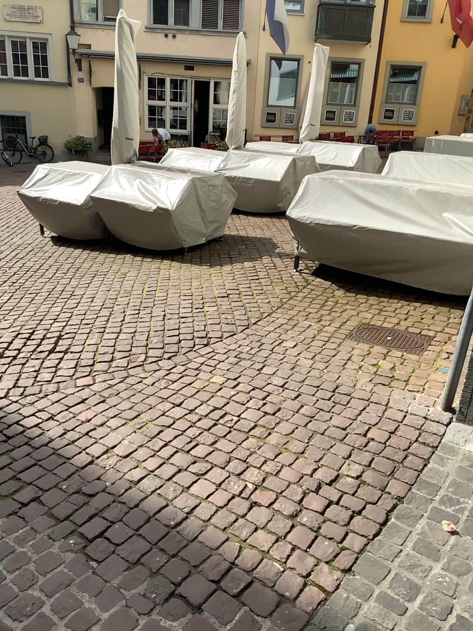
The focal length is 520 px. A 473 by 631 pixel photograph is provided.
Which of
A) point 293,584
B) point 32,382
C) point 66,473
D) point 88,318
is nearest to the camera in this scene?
point 293,584

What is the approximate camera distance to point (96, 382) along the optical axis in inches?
133

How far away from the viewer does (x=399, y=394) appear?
3129 mm

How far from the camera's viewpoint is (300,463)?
8.28 feet

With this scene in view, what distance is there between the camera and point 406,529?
211 cm

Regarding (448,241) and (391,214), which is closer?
(448,241)

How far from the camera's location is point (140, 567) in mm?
1944

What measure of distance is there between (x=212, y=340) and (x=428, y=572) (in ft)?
7.72

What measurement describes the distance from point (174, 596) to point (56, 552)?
528mm

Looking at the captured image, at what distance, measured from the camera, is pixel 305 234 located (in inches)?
191

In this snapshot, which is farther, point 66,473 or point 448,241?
point 448,241

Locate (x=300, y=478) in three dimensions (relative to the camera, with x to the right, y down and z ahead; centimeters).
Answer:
(30, 78, 242)

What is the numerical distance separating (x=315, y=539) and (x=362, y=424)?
0.91 meters

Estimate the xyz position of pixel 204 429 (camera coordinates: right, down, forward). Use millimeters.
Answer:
(-168, 649, 2830)

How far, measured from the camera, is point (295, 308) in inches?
178

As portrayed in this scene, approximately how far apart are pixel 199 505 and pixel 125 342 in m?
1.93

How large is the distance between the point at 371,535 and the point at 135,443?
1.24 m

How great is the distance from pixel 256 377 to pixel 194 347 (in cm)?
65

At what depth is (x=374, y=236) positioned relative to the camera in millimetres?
4480

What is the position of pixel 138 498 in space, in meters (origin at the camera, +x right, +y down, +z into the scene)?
(-0.43, 0.83, 2.31)

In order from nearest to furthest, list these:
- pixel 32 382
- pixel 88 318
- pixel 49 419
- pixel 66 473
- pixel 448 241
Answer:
pixel 66 473, pixel 49 419, pixel 32 382, pixel 448 241, pixel 88 318

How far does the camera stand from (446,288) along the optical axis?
14.5 feet

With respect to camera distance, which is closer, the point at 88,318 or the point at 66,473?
the point at 66,473
